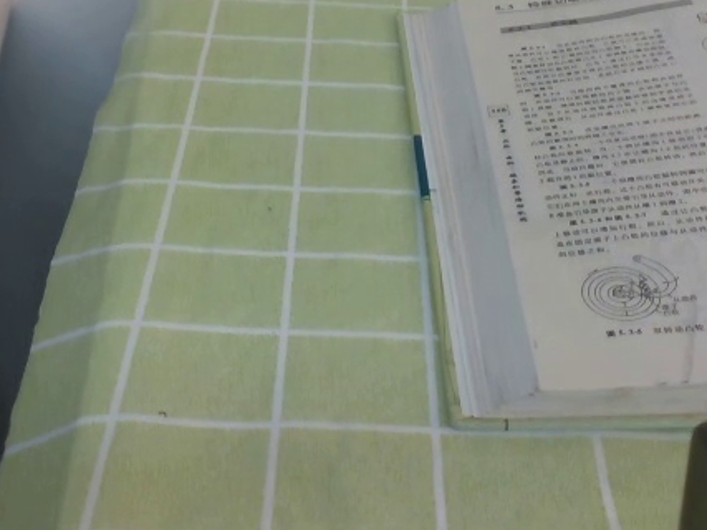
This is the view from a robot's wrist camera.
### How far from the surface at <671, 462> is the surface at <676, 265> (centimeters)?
7.5 cm

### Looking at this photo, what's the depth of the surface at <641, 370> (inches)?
12.6 in

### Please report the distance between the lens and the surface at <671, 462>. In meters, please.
0.310 m

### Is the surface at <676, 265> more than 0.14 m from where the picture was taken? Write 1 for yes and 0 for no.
1

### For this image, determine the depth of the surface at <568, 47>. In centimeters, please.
47.1 cm

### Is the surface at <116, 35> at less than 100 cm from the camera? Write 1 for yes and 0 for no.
1

